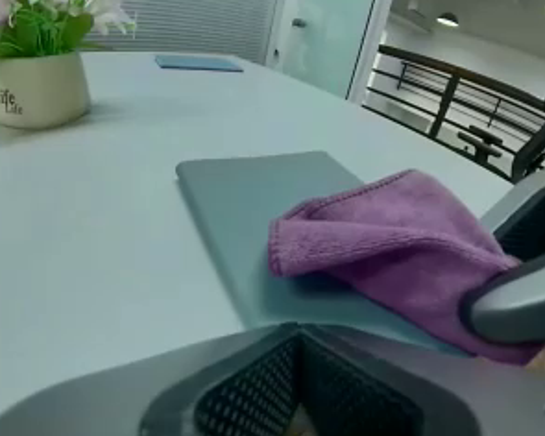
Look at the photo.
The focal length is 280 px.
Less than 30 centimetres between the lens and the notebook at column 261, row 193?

Yep

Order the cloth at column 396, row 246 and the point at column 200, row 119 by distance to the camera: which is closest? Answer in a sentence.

For the cloth at column 396, row 246 versus the point at column 200, row 119, closer to the camera is the cloth at column 396, row 246.

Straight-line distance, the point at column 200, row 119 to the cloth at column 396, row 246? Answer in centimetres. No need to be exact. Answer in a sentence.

The real-world distance between the point at column 200, row 119 and the cloth at column 396, row 246 is approximately 31 centimetres.

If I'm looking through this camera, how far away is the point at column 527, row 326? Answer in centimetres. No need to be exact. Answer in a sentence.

The estimated depth of the point at column 527, row 326 from the camera is 8 centimetres.

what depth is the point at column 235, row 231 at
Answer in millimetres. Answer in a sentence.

The point at column 235, row 231 sits 168 millimetres from the camera.

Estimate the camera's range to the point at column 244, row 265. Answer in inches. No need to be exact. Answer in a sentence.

The camera sees the point at column 244, row 265 at a depth of 6 inches.

